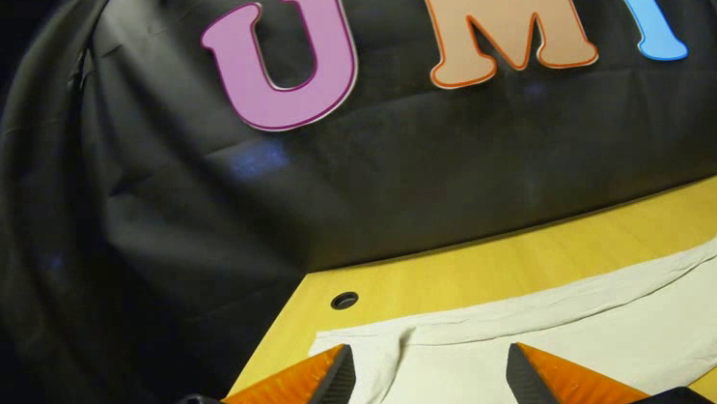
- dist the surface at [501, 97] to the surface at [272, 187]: 44.2 cm
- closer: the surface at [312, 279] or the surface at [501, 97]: the surface at [501, 97]
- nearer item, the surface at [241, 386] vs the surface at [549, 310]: the surface at [549, 310]
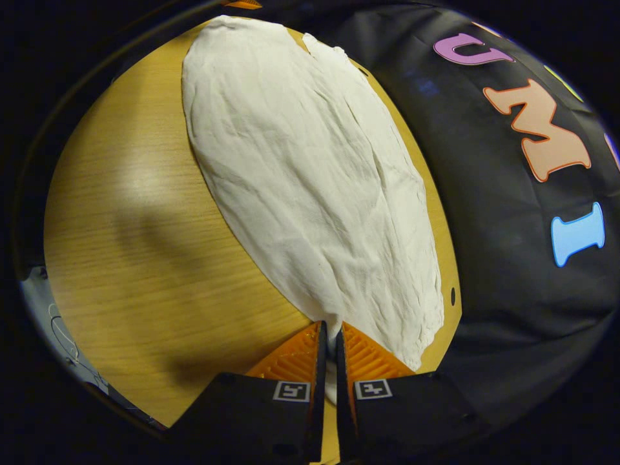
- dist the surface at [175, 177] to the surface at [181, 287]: 6.5 cm
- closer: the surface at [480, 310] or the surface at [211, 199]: the surface at [211, 199]
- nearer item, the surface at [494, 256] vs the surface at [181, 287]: the surface at [181, 287]
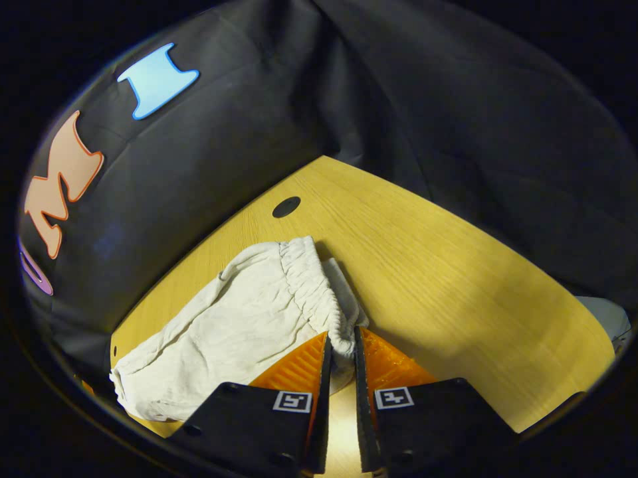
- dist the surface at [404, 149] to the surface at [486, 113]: 25.6 cm
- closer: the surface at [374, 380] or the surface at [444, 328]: the surface at [374, 380]
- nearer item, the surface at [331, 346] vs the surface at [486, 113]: the surface at [331, 346]
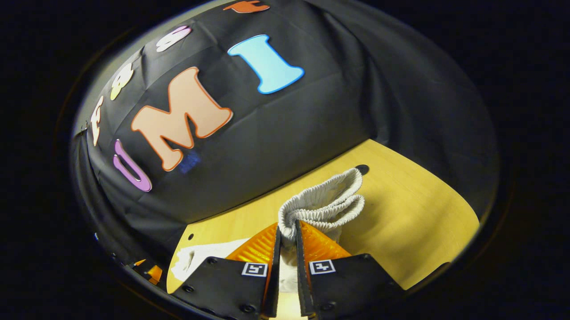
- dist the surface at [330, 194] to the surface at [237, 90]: 45.1 cm
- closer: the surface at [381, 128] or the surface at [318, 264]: the surface at [318, 264]
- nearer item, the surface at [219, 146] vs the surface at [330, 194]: the surface at [330, 194]
